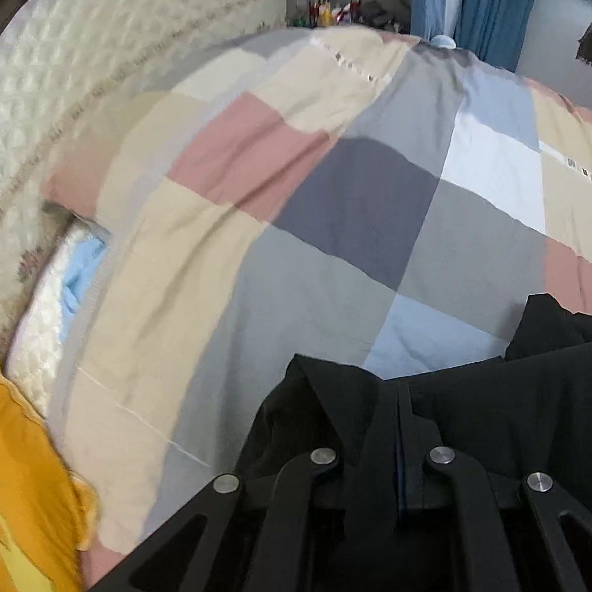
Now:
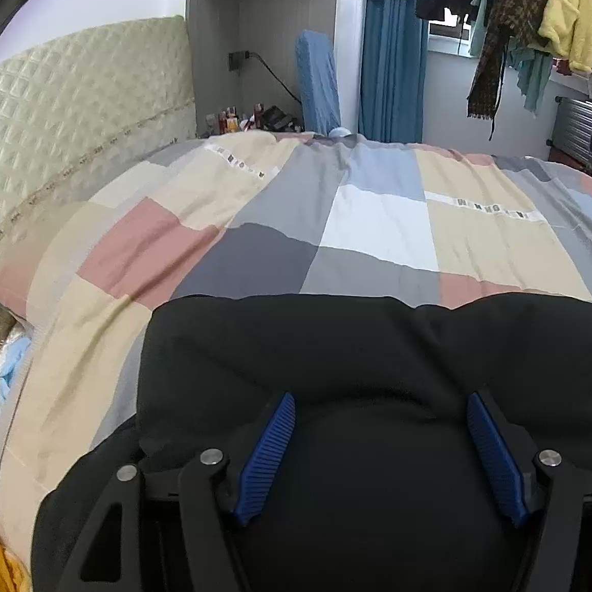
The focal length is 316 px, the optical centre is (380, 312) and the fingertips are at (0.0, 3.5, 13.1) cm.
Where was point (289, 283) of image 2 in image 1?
[410, 215]
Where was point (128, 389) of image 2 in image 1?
[244, 311]
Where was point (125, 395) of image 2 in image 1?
[240, 317]
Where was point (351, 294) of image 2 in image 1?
[469, 241]
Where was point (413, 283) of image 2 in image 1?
[523, 242]
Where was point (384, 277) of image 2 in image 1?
[499, 229]
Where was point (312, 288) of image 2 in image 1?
[433, 227]
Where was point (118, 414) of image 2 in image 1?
[233, 337]
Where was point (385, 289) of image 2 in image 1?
[498, 243]
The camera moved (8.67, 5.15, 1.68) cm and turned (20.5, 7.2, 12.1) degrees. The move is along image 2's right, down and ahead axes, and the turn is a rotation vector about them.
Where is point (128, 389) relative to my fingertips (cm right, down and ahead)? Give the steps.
In image 1: (244, 311)
Lens distortion: too large to triangulate
Estimated depth ≈ 21.6 cm
Right of the camera ≈ -23.3 cm
Down from the camera ≈ 7.1 cm
From the fingertips = (right, down, depth) − fingertips = (-23.3, 7.1, 21.6) − (0.0, 3.5, 13.1) = (-23.3, 3.6, 8.5) cm
Between the fingers? no
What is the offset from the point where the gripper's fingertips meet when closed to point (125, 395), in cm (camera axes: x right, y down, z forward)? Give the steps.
In image 1: (240, 317)
Lens distortion: too large to triangulate
Estimated depth ≈ 21.0 cm
Right of the camera ≈ -23.3 cm
Down from the camera ≈ 7.6 cm
From the fingertips = (right, down, depth) − fingertips = (-23.3, 7.6, 21.0) − (0.0, 3.5, 13.1) = (-23.3, 4.1, 7.9) cm
Between the fingers? no
